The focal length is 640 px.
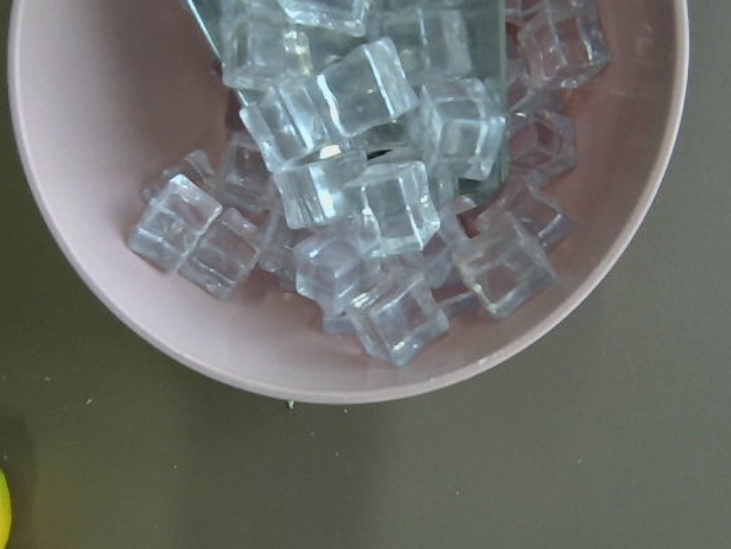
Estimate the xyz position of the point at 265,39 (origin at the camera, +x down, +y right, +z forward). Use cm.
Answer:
(-7.1, -3.0, 19.3)

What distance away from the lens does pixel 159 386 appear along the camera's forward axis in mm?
306

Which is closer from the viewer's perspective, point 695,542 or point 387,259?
point 387,259

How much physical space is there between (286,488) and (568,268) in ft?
0.577

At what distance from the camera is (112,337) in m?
0.308

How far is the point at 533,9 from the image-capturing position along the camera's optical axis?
22.1 centimetres

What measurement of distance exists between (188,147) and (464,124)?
5.11 inches

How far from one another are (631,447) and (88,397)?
9.85 inches

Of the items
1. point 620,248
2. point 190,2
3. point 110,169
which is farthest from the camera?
point 110,169

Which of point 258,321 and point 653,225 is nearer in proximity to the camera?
point 258,321

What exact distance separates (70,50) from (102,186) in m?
0.046

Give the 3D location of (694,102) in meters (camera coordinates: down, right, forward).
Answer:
(-0.071, 0.135, 0.261)

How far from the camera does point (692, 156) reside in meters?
0.263

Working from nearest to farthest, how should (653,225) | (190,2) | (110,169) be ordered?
1. (190,2)
2. (110,169)
3. (653,225)

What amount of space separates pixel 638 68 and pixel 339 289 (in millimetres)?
115

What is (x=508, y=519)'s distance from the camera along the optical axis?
11.33 inches

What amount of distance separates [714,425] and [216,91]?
0.253 metres

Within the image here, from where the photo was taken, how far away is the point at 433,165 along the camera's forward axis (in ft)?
0.624

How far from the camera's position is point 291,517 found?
11.90 inches

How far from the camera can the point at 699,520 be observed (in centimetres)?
27.6

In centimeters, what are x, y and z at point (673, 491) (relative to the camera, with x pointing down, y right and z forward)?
(9.3, 13.2, 27.7)

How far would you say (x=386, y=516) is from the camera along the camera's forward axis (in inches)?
11.64

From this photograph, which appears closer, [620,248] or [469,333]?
[620,248]
